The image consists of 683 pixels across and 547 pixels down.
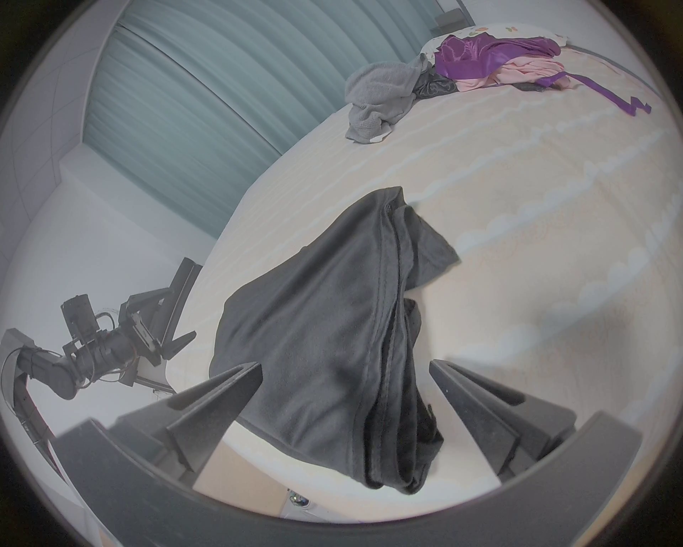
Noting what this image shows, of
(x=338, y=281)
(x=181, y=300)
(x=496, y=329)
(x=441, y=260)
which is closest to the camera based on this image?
(x=496, y=329)

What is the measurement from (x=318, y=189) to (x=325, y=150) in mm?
233

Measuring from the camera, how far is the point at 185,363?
402mm

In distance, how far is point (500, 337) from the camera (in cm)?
8.2

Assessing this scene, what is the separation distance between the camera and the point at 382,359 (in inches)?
4.32

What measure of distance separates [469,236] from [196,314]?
72.6 cm

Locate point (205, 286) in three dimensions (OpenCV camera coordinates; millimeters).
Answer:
(-510, 49, 598)

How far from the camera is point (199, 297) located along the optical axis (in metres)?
0.60

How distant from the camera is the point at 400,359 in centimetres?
10.6

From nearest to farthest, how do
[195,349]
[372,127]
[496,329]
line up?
[496,329]
[372,127]
[195,349]

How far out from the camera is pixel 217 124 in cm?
110.4

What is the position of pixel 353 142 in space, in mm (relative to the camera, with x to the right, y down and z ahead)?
(28, -294, 363)

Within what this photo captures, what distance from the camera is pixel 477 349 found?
87 mm

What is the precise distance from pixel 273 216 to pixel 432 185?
378 mm

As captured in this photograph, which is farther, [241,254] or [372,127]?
[241,254]

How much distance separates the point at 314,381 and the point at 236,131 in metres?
1.89

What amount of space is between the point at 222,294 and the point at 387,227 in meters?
0.44

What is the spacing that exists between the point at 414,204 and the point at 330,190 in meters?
0.18

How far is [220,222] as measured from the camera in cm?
203.8

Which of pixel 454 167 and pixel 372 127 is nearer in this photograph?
pixel 454 167

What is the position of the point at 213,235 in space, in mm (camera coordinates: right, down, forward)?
(-1773, -524, 2220)

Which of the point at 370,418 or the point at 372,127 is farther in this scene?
the point at 372,127

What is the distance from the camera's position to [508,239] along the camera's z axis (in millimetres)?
100
